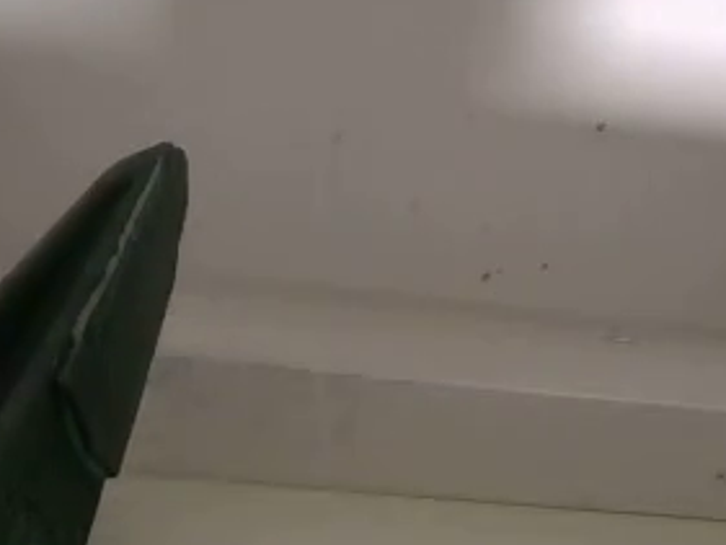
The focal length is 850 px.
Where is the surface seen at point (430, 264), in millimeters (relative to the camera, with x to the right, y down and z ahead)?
(23, -3, 279)

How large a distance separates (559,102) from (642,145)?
0.032 meters

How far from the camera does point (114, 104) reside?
0.272m

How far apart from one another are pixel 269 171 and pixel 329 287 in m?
0.042

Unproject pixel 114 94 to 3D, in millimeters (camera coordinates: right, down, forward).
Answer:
(-78, -57, 272)

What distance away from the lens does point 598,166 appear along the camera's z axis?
10.84 inches

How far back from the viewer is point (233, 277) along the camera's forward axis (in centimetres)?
27.8

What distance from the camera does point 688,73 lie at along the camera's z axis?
27.2 cm

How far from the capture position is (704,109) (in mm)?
273

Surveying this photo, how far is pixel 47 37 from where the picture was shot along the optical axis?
0.883 ft

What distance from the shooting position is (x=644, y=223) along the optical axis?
0.909 ft

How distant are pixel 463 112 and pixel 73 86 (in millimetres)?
124

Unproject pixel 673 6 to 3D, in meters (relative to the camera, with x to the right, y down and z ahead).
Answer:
(0.105, -0.090, 0.270)

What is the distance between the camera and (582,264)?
0.278 m

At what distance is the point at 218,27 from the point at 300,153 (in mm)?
48

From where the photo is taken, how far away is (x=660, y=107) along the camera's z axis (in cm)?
27.3

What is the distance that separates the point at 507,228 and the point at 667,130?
6.4 centimetres
